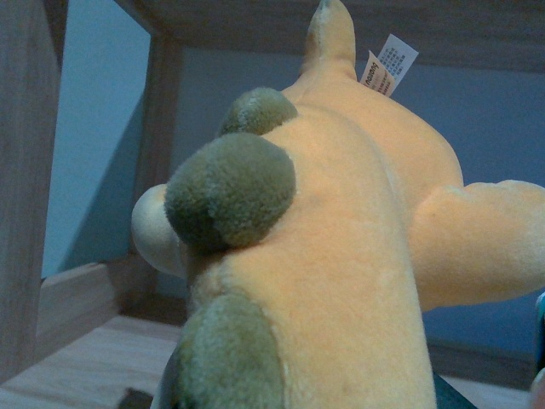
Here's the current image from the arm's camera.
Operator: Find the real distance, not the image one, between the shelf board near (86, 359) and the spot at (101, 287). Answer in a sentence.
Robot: The 3D distance between the shelf board near (86, 359) and the spot at (101, 287) comes to 9.5 centimetres.
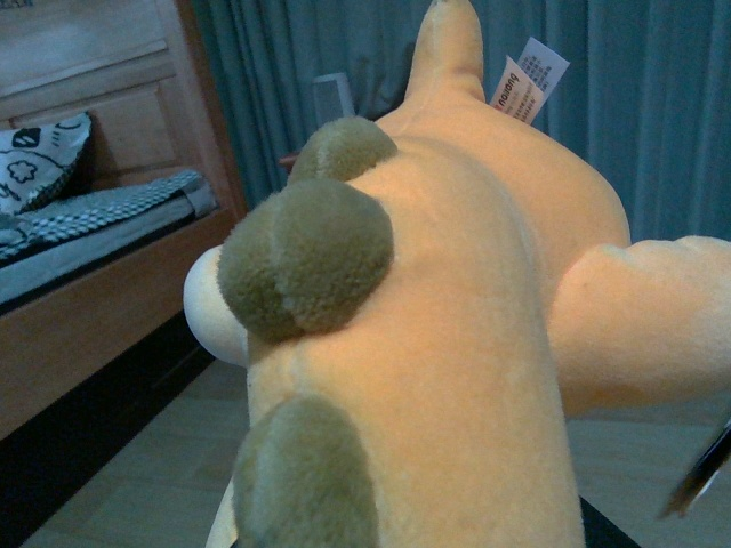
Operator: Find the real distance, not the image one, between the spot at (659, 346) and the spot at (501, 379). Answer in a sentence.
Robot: The 3D distance between the spot at (659, 346) and the spot at (501, 379) comes to 6.2 centimetres.
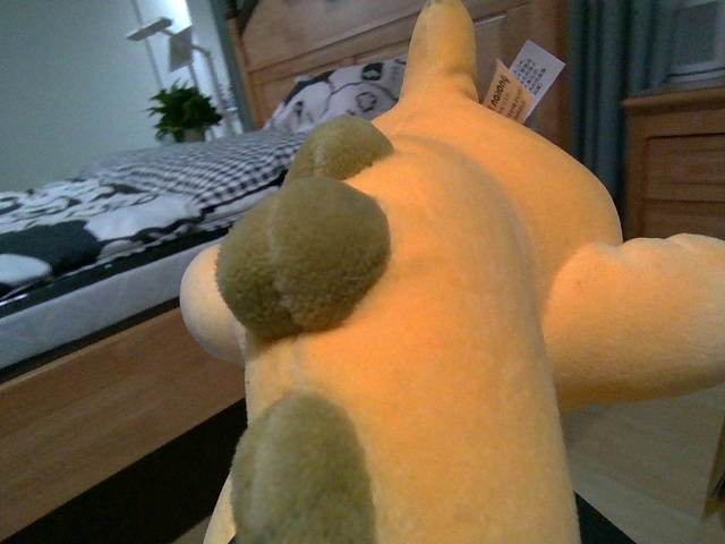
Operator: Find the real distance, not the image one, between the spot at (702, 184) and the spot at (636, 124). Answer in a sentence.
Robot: The 3D distance between the spot at (702, 184) and the spot at (636, 124) comes to 21.3 centimetres.
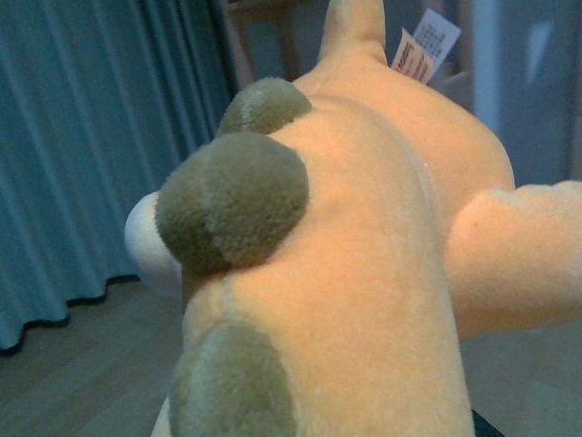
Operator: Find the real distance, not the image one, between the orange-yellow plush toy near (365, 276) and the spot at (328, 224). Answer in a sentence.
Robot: The 3D distance between the orange-yellow plush toy near (365, 276) and the spot at (328, 224) comes to 1.1 centimetres.
